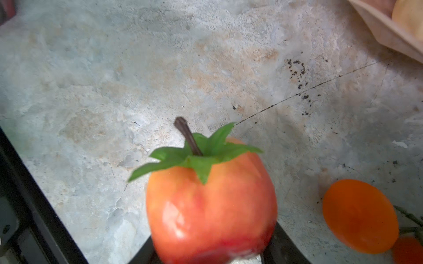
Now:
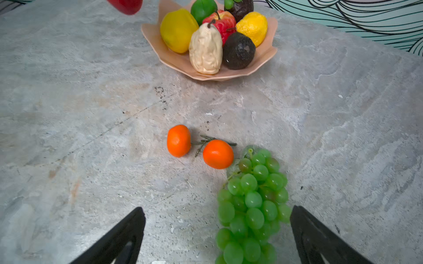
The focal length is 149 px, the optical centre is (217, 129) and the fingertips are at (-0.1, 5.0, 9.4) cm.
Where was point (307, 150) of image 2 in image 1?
out of view
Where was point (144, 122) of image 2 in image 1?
[269, 135]
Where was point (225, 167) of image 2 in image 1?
out of view
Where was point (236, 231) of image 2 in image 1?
out of view
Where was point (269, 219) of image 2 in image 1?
out of view
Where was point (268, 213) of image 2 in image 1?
out of view
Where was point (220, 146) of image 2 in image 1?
out of view
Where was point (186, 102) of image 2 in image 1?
[351, 106]
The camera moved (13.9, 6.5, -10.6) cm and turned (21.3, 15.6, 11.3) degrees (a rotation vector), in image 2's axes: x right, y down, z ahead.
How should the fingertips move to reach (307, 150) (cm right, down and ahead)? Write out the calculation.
Match in image 1: out of view, so can't triangulate
Depth ≈ 24.4 cm
Right of the camera ≈ 14.7 cm
Down from the camera ≈ 3.2 cm
From the fingertips = (right, down, depth) - fingertips = (14.7, 3.2, 24.4) - (-0.1, 5.0, 9.4) = (14.8, -1.8, 15.0) cm
Between the fingers? no
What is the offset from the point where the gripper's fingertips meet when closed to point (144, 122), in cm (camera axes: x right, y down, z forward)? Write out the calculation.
Match in image 1: (269, 135)
Lens distortion: small
Without the rotation = (269, 135) rotated by (-21.3, -15.6, -11.3) degrees = (234, 185)
Parallax in x = 234 - 144 = 90 px
Pixels from centre = 234 - 217 = 17 px
Depth = (focal length × move right - pixels from centre × move ahead) / parallax = (149 × 13.9 - 17 × (-10.6)) / 90 = (2071.1 - (-180.2)) / 90 = 2251.3 / 90 = 25.0 cm
Right of the camera = (x - centre x) × depth / focal length = (144 - 217) × 25.0 / 149 = -12.2 cm
Down from the camera = (y - centre y) × depth / focal length = (122 - 129) × 25.0 / 149 = -1.2 cm
From the fingertips = (right, down, depth) - fingertips = (-12.2, -1.2, 25.0) - (-0.1, 5.0, 9.4) = (-12.1, -6.2, 15.6) cm
Between the fingers? no
